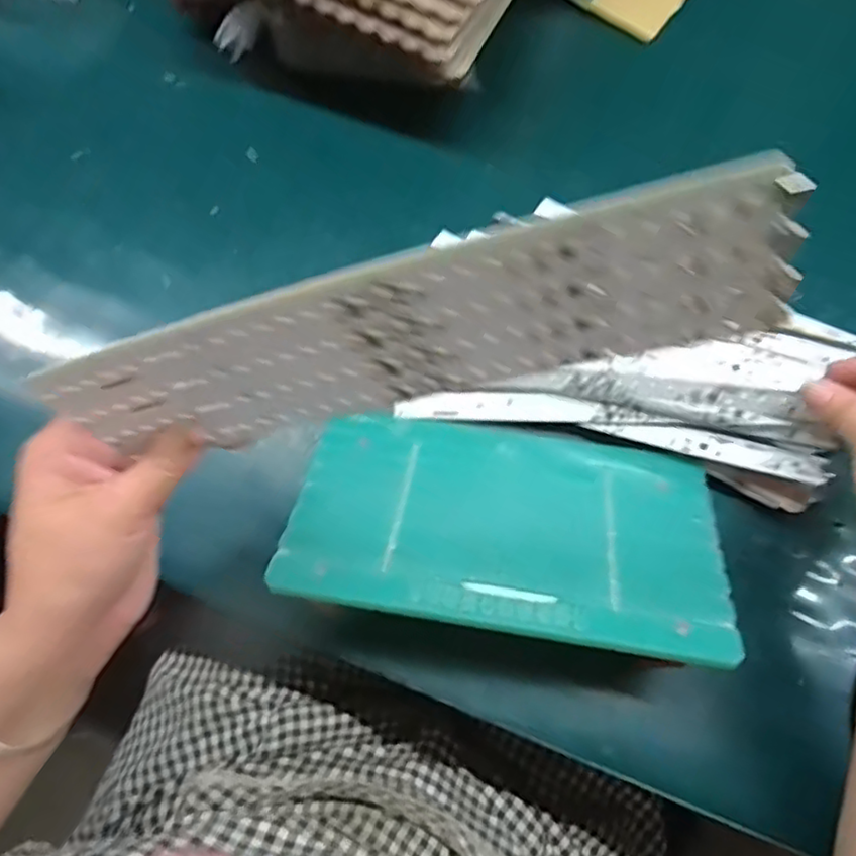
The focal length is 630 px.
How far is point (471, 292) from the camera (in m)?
0.240
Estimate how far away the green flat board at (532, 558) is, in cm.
36.6
